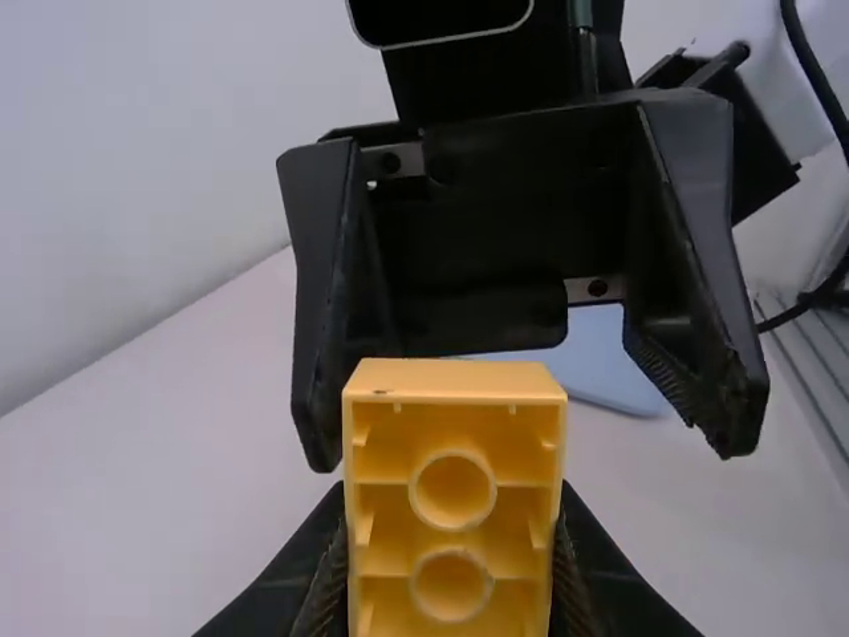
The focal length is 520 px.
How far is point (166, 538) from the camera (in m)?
0.324
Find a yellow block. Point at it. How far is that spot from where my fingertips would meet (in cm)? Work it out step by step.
Where the fingertips would meet: pixel (438, 511), depth ≈ 9.5 cm
Yellow block: pixel (455, 443), depth ≈ 7.4 cm
Ahead = object depth - fingertip depth = 7.4 - 9.5 = -2.1 cm
Right of the fingertips ≈ 0.2 cm
Down from the fingertips ≈ -1.7 cm
Total distance = sqrt(ahead^2 + right^2 + down^2) = sqrt((-2.1)^2 + 0.2^2 + (-1.7)^2) = 2.7 cm
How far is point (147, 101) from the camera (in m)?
0.485
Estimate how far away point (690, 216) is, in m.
0.096
